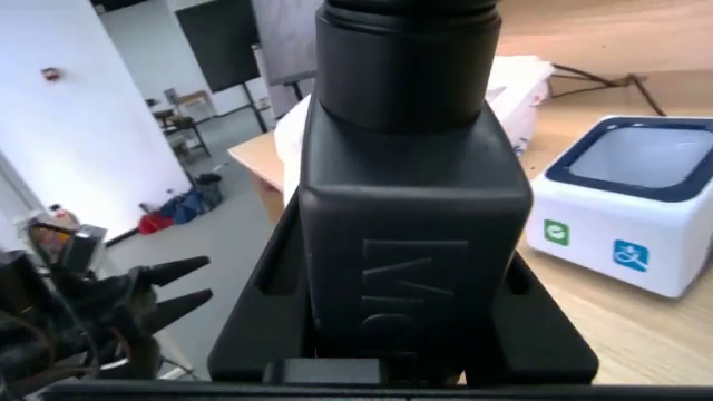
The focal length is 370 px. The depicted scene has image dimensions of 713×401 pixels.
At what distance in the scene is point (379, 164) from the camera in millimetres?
60

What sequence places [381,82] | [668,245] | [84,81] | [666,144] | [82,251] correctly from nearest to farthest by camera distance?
[381,82] → [668,245] → [666,144] → [82,251] → [84,81]

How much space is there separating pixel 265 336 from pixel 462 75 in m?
0.060

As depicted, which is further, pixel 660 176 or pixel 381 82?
pixel 660 176

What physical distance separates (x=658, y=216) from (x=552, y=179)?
0.069m

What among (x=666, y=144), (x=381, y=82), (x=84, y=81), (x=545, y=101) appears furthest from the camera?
(x=84, y=81)

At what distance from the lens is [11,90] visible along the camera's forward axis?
2.802 meters

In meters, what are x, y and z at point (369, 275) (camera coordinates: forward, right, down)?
(0.064, 0.002, 0.013)

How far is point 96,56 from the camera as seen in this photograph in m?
3.003

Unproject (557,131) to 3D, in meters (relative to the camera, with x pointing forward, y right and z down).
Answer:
(0.445, 0.248, -0.086)

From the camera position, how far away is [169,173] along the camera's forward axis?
3.562 m

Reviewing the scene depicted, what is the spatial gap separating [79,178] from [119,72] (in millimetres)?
1007

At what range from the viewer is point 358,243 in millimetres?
60

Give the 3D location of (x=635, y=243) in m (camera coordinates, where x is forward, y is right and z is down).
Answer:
(0.207, 0.160, 0.024)

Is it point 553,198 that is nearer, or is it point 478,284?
point 478,284

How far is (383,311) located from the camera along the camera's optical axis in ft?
0.230

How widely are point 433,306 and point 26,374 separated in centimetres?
47.5

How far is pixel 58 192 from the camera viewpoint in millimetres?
3153

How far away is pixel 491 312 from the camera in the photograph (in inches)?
2.98

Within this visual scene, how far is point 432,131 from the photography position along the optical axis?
6.5 centimetres

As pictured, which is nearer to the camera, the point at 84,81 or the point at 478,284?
the point at 478,284

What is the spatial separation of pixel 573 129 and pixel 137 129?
370.9cm

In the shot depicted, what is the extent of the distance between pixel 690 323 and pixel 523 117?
240mm
